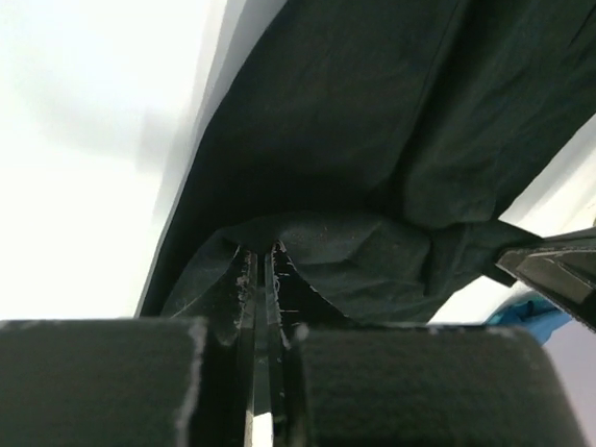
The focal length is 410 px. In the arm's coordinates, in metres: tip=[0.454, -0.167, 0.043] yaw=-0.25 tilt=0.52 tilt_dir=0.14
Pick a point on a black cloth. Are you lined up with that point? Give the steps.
Black cloth: at (419, 79)
Spot straight below the gripper: (230, 206)
Error right in the image ≈ 0.086 m
Error up in the image ≈ 0.039 m
Image right, in the arm's axes = (cos(yaw), sin(yaw)) = (cos(-0.25), sin(-0.25)) = (0.969, -0.247)
Image up, in the arm's axes = (-sin(yaw), cos(yaw)) = (0.247, 0.969)
Move = error right × image right + error up × image up = 0.086 × (0.969, -0.247) + 0.039 × (0.247, 0.969) = (0.093, 0.017) m
Target = tip + move = (0.454, -0.167) + (0.093, 0.017) = (0.547, -0.150) m
Distance to move = √(0.093² + 0.017²) = 0.095 m
Lined up (within 0.02 m)? 0.095 ≥ 0.02, so no
